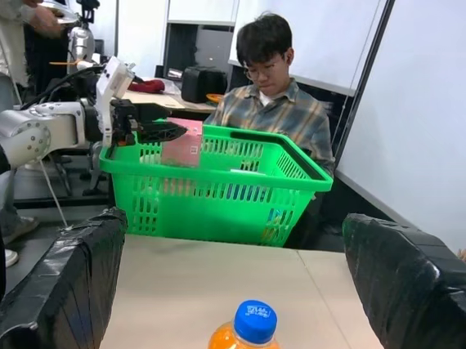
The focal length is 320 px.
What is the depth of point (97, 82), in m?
0.448
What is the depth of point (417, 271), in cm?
6.8
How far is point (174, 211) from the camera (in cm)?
59.1
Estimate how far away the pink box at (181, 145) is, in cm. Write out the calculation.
Actual size ≈ 8.0 cm
Edges: (179, 165), (184, 119)
Size in pixels = √((184 − 179)² + (165 − 119)²) = 46 px
Distance = focal length × actual size / size in pixels = 320 × 8.0 / 46 = 55.7 cm
